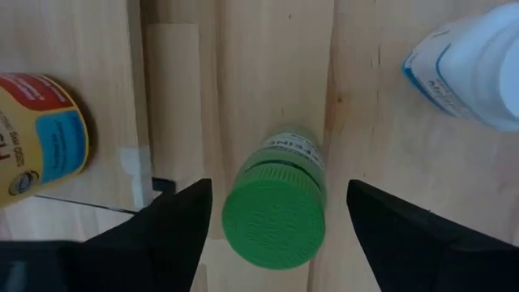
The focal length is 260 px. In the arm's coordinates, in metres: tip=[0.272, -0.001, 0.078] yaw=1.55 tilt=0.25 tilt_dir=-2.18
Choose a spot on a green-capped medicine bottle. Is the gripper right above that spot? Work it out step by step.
Green-capped medicine bottle: at (274, 215)
Going straight down, the gripper lands at: (285, 194)
Offset right in the image ≈ -0.004 m
Offset up in the image ≈ -0.009 m
Image right, in the arm's axes = (cos(yaw), sin(yaw)) = (cos(1.55), sin(1.55)) = (0.021, 1.000)
Image up, in the arm's axes = (-sin(yaw), cos(yaw)) = (-1.000, 0.021)
Move = offset right * image right + offset up * image up = -0.004 * (0.021, 1.000) + (-0.009) * (-1.000, 0.021) = (0.009, -0.004) m
New position = tip + move = (0.272, -0.001) + (0.009, -0.004) = (0.281, -0.005) m
Length of the move = sqrt(0.009^2 + (-0.004)^2) = 0.010 m
Lined up (within 0.02 m)? 0.010 < 0.02, so yes
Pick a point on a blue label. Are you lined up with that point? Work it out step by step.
Blue label: at (433, 79)
Going straight down, the gripper lands at: (285, 194)
Offset right in the image ≈ 0.067 m
Offset up in the image ≈ 0.047 m
Image right, in the arm's axes = (cos(yaw), sin(yaw)) = (cos(1.55), sin(1.55)) = (0.021, 1.000)
Image up, in the arm's axes = (-sin(yaw), cos(yaw)) = (-1.000, 0.021)
Move = offset right * image right + offset up * image up = 0.067 * (0.021, 1.000) + 0.047 * (-1.000, 0.021) = (-0.046, 0.068) m
New position = tip + move = (0.272, -0.001) + (-0.046, 0.068) = (0.226, 0.067) m
Length of the move = sqrt((-0.046)^2 + 0.068^2) = 0.082 m
Lined up (within 0.02 m)? 0.082 >= 0.02, so no
